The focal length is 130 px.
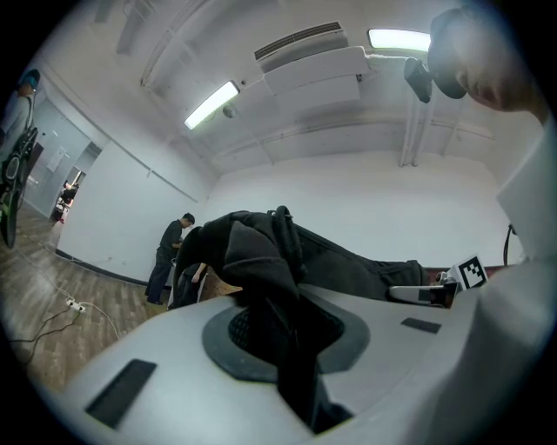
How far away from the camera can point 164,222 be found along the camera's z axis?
208.0 centimetres

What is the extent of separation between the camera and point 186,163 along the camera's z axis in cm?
234.6

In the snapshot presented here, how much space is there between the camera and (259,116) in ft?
5.67

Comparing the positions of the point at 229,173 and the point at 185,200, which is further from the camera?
the point at 229,173

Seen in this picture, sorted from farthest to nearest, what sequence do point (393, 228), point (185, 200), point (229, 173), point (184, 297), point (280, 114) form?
1. point (229, 173)
2. point (185, 200)
3. point (280, 114)
4. point (184, 297)
5. point (393, 228)

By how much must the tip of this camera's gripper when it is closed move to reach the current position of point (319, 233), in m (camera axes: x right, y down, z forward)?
(0.448, 0.081, 1.323)

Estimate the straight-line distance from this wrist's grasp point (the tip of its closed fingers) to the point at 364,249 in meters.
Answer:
1.36

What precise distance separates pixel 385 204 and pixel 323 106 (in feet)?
4.89

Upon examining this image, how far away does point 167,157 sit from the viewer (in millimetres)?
1967

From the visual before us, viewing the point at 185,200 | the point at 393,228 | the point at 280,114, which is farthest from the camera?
the point at 185,200

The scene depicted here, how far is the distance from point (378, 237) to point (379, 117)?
4.969ft

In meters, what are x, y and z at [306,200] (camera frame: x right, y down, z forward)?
(0.363, -0.278, 1.691)

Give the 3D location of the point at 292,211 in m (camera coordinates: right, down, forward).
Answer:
(0.180, -0.129, 1.712)

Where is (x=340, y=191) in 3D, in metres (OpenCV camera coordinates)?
(0.768, -0.373, 1.531)

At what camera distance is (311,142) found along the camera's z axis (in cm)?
180.1

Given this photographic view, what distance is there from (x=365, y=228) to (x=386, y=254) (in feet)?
1.12

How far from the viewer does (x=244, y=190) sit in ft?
7.74

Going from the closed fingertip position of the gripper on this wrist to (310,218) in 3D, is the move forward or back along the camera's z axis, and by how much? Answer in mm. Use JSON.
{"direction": "forward", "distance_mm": 1453}

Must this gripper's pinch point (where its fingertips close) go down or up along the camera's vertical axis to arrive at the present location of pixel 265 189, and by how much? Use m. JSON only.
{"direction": "up", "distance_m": 0.574}

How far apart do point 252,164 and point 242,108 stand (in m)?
1.09

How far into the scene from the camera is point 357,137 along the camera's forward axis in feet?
4.85

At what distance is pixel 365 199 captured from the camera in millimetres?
1352

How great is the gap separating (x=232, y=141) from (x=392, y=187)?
8.879 ft

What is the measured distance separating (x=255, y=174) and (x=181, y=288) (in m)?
2.29

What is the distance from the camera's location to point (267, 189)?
2.10 meters

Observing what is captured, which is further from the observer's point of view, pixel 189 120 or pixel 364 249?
pixel 189 120

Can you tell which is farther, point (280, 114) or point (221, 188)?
point (221, 188)
